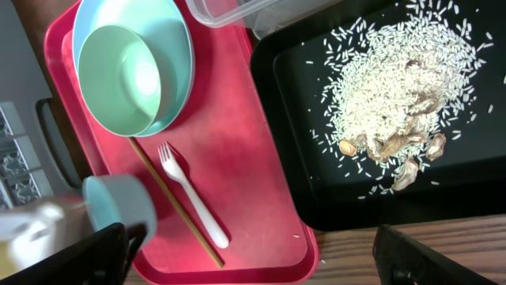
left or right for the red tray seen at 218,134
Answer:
left
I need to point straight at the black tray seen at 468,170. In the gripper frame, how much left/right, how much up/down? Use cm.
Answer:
18.7 cm right and 4.2 cm down
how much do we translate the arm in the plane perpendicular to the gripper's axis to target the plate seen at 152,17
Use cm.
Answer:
11.5 cm left and 8.0 cm up
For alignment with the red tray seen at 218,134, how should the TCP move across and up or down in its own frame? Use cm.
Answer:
3.9 cm left and 4.6 cm down
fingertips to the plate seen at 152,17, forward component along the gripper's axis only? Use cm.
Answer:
25.5 cm
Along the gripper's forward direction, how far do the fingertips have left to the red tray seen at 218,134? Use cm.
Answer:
20.7 cm
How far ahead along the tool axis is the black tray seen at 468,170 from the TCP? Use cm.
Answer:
11.9 cm
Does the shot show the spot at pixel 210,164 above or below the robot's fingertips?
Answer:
above
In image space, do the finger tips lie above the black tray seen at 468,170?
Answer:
no
